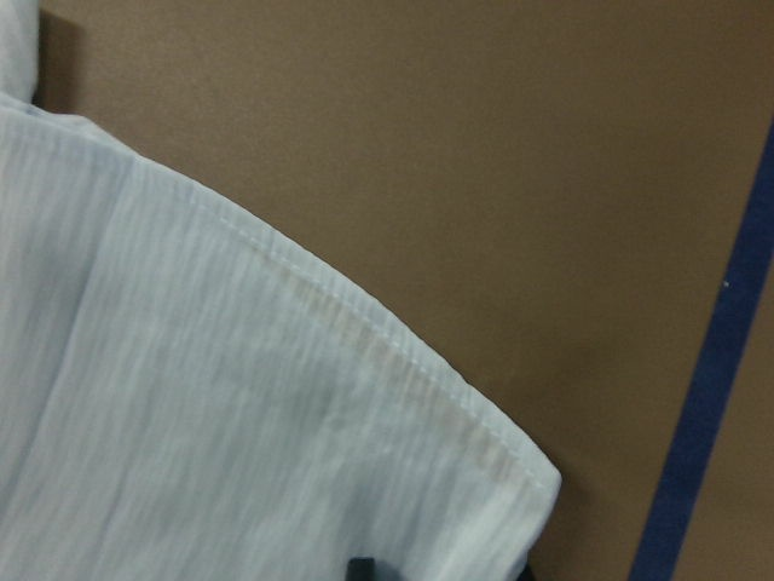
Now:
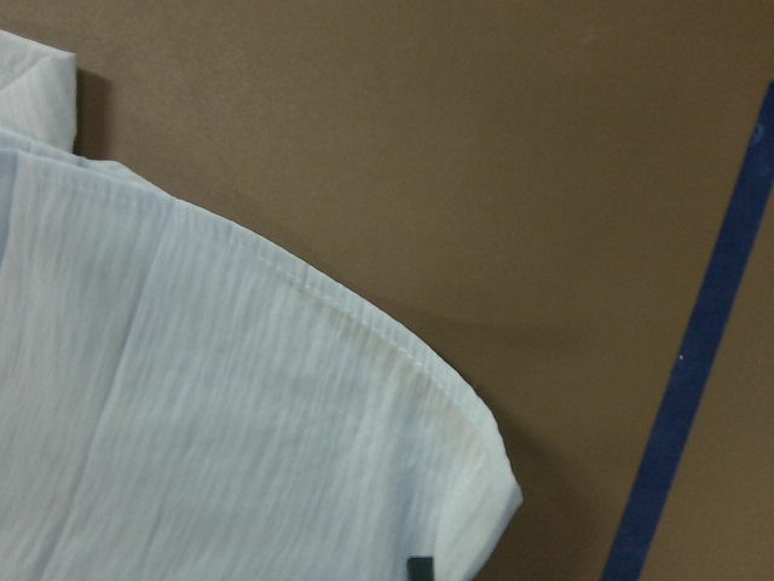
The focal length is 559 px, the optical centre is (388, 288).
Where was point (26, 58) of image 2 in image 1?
out of view
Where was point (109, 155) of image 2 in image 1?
[75, 110]
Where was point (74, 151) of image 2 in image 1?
[32, 102]
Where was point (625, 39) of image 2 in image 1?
out of view
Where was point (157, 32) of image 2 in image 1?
out of view
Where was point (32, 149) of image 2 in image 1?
out of view
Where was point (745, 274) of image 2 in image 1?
out of view
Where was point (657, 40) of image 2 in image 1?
out of view
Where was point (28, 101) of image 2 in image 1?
out of view
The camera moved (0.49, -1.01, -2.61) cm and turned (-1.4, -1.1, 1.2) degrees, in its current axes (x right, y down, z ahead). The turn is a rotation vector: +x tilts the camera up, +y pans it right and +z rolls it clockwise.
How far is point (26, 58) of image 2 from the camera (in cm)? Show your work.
In image 1: out of view, so can't triangulate
Depth by eye: about 20.8 cm
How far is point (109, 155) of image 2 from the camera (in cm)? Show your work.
In image 1: (75, 110)
Lens distortion: small
Corrected for the turn = (75, 110) rotated by (1.4, 1.1, -1.2) degrees = (83, 103)
Shift in y = 103 - 155 = -52 px
Pixels from centre = 103 - 288 = -185 px
Depth = (focal length * move down - pixels from centre * move ahead) / shift = (559 * (-1.01) - (-185) * (-2.61)) / (-52) = (-564.59 - 482.85) / (-52) = -1047.44 / (-52) = 20.1 cm
